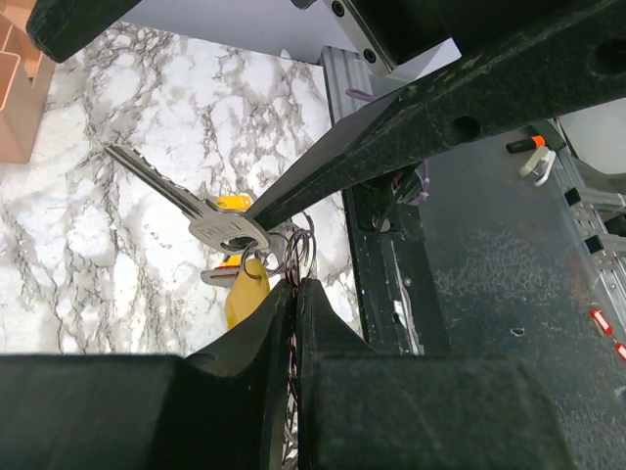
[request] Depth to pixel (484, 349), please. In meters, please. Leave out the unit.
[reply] 0.554
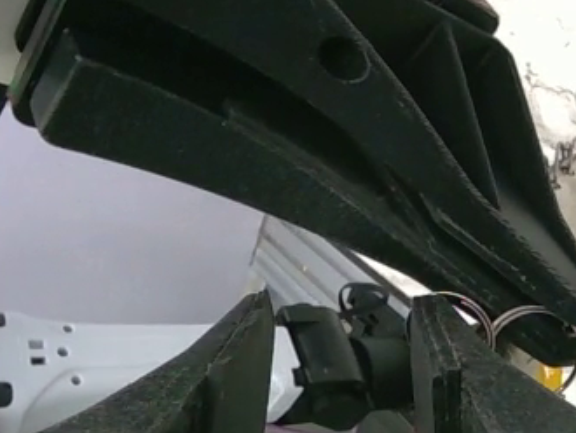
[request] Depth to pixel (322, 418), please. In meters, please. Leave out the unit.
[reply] 0.505
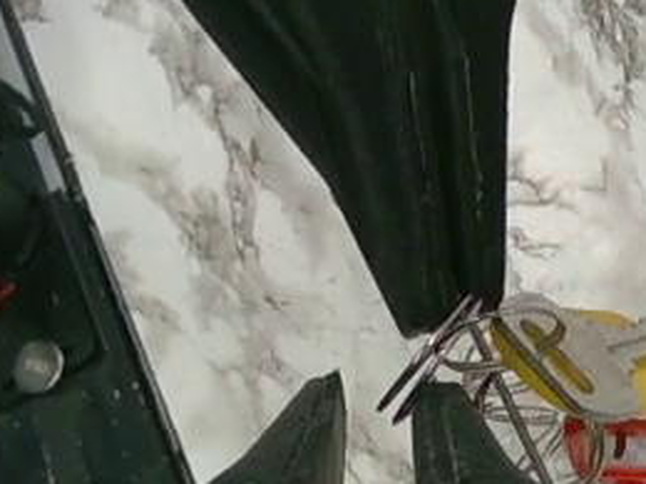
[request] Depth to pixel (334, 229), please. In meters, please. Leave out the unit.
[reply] 0.517
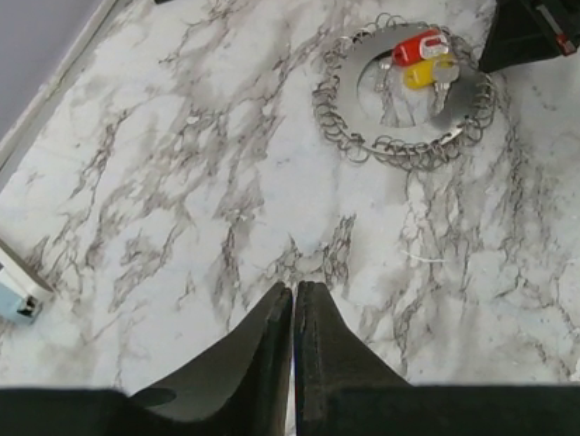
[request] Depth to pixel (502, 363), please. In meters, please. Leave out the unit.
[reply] 0.400
